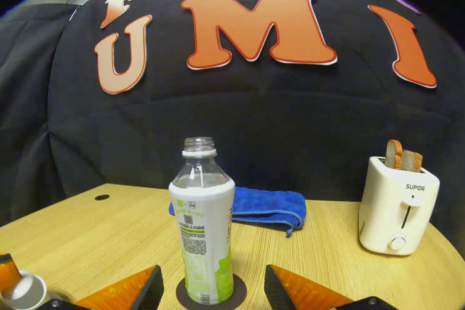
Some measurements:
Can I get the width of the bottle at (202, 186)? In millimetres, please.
47 millimetres
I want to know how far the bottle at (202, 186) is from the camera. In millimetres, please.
That's 150 millimetres.
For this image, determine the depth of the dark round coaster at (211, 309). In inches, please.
It's roughly 7.6 inches from the lens.
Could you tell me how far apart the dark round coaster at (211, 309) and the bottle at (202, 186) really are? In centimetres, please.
Roughly 17.0 centimetres.
